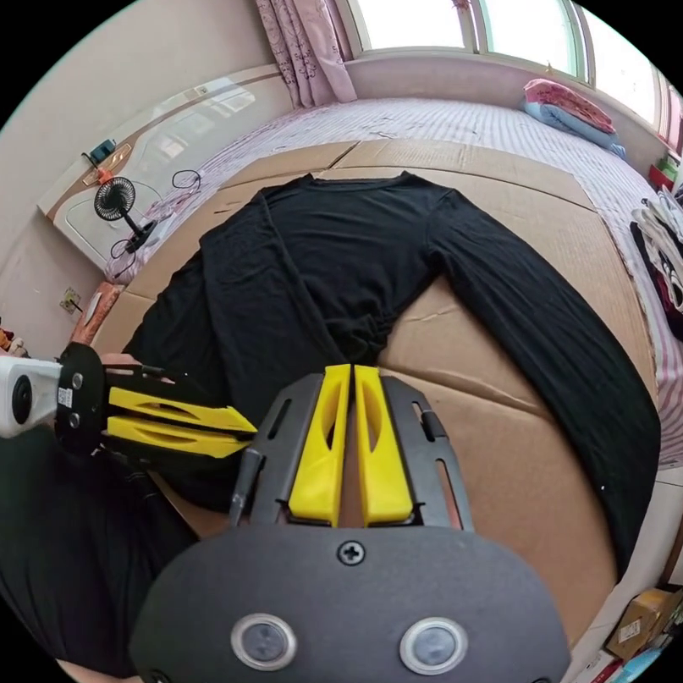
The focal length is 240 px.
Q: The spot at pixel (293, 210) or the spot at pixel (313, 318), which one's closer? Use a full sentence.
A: In the depth comparison of the spot at pixel (313, 318) and the spot at pixel (293, 210), the closer one is the spot at pixel (313, 318).
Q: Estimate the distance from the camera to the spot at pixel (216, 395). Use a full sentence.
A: The distance from the camera to the spot at pixel (216, 395) is 0.323 m.
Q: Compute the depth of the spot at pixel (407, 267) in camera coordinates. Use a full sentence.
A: Measured from the camera, the spot at pixel (407, 267) is 0.351 m away.
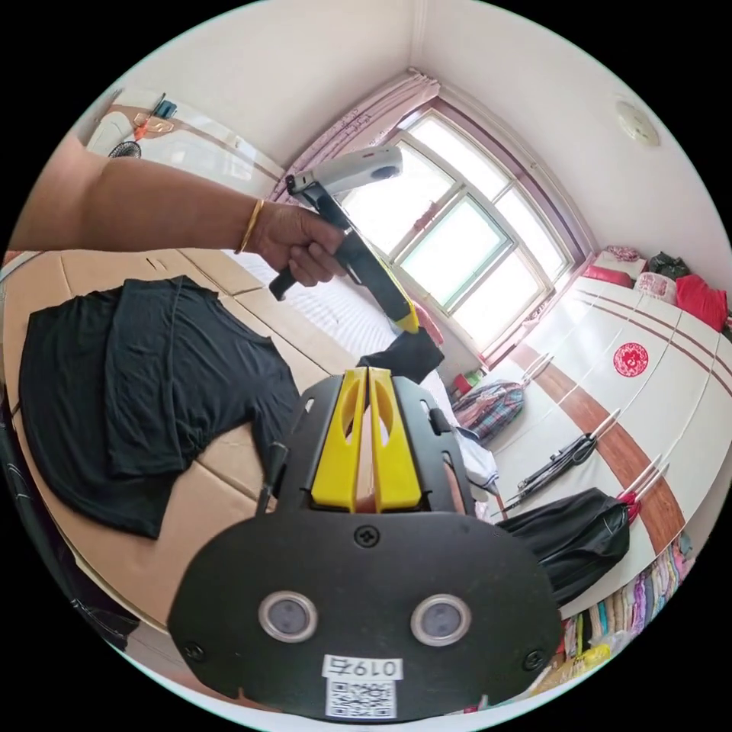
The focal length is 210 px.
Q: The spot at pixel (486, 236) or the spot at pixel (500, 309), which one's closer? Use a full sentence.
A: In the depth comparison of the spot at pixel (500, 309) and the spot at pixel (486, 236), the closer one is the spot at pixel (486, 236).
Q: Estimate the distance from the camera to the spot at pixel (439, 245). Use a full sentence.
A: The distance from the camera to the spot at pixel (439, 245) is 2.856 m.
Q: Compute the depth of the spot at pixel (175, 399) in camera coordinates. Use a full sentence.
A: Measured from the camera, the spot at pixel (175, 399) is 0.354 m away.
